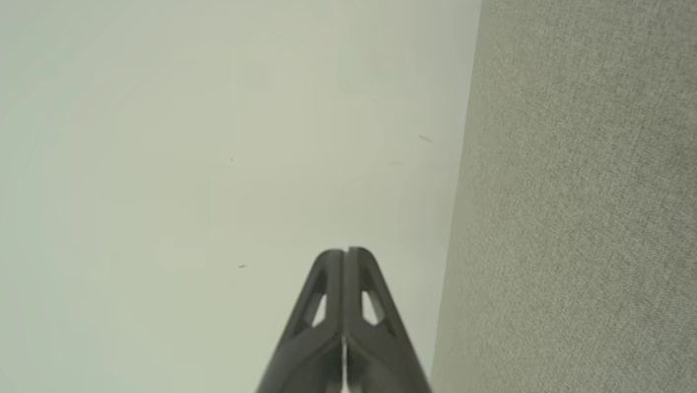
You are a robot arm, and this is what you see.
- camera range to the point at x=490, y=364: 0.317 m
- camera range to the point at x=583, y=32: 0.229 m
- camera range to the point at x=41, y=338: 0.644 m
